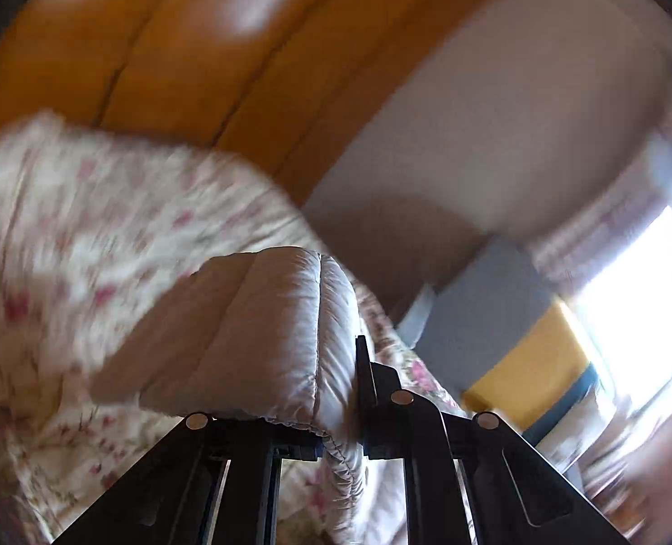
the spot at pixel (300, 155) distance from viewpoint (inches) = 45.6
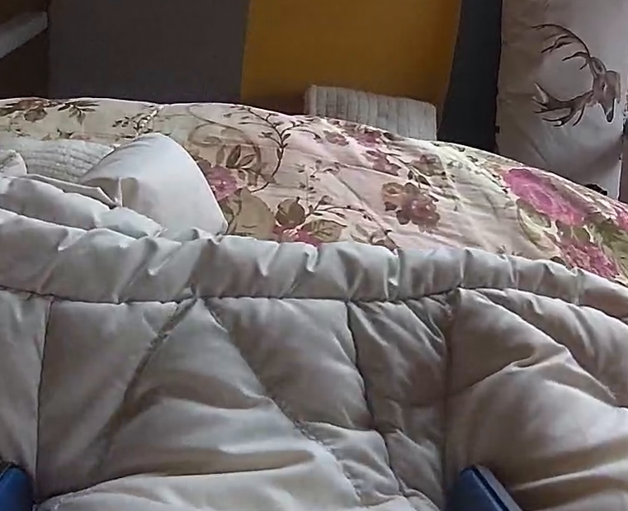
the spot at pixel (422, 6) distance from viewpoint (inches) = 32.8
